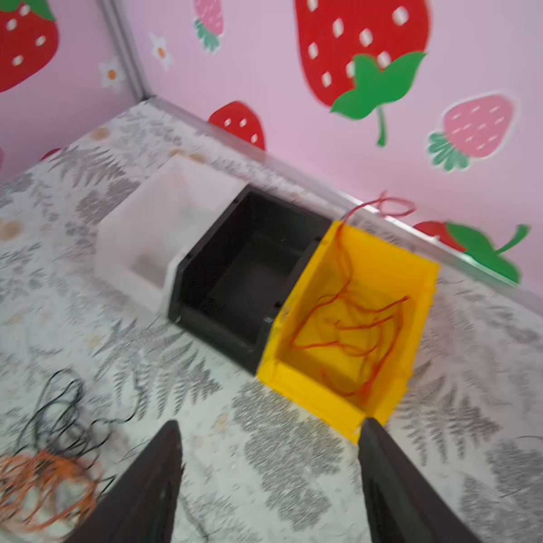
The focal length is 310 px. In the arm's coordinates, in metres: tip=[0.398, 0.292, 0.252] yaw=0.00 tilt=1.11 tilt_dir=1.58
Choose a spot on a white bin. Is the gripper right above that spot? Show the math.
White bin: pixel (141, 253)
Going straight down, the gripper lands at: (272, 484)
Error right in the image: about -0.182 m
Error up in the image: about 0.256 m
Image right, in the arm's axes = (cos(yaw), sin(yaw)) = (cos(0.00), sin(0.00)) = (1.000, 0.000)
Image up, in the arm's axes = (-sin(yaw), cos(yaw)) = (0.000, 1.000)
Move = error right * image right + error up * image up = -0.182 * (1.000, 0.000) + 0.256 * (0.000, 1.000) = (-0.182, 0.256) m
New position = tip + move = (0.398, 0.292) + (-0.182, 0.256) = (0.216, 0.548) m
Distance to move = sqrt((-0.182)^2 + 0.256^2) = 0.314 m
Lined up (within 0.02 m)? 0.314 >= 0.02, so no
